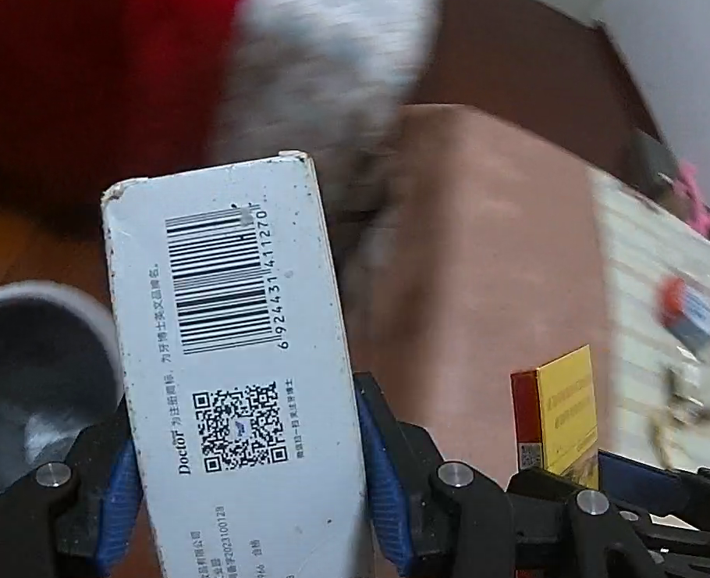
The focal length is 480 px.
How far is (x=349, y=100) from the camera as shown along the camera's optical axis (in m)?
0.533

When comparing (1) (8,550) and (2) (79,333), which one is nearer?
(1) (8,550)

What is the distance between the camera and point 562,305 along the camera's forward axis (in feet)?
1.457

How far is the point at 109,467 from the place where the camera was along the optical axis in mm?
77

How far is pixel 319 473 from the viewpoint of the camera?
0.314 ft

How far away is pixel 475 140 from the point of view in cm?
52.7

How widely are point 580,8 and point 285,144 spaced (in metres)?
2.436

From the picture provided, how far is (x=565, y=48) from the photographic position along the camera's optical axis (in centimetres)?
186.7

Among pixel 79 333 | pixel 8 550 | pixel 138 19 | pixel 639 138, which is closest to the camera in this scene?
pixel 8 550

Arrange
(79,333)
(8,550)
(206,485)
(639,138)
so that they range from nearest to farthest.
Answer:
(8,550) < (206,485) < (79,333) < (639,138)

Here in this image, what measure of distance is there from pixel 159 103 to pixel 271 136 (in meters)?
0.154

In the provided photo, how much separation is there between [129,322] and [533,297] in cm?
41.0

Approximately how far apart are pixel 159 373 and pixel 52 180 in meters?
0.802

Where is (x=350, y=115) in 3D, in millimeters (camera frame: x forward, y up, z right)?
(544, 203, 0)

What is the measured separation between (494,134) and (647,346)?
0.994 ft

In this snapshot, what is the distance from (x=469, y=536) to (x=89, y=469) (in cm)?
6.8

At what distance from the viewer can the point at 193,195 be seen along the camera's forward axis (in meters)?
0.096

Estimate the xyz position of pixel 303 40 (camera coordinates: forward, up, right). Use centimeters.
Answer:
(49.9, 28.5, -5.0)

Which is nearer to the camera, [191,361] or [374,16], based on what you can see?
[191,361]

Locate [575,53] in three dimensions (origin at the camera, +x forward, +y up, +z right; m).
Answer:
(1.877, 1.041, 1.084)

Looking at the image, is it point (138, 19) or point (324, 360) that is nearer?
point (324, 360)

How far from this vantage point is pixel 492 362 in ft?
1.292

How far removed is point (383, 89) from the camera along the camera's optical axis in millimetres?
538
